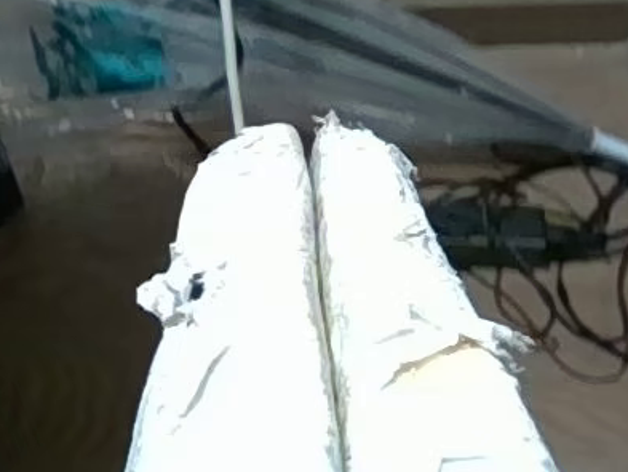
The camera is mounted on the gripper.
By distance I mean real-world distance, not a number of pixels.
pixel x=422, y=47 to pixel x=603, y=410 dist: 12.0 in
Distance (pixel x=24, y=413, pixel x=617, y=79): 22.6 in
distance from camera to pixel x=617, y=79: 36.3 in
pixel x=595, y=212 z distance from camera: 33.6 in
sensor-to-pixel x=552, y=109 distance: 33.8 in
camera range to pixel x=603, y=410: 30.5 in
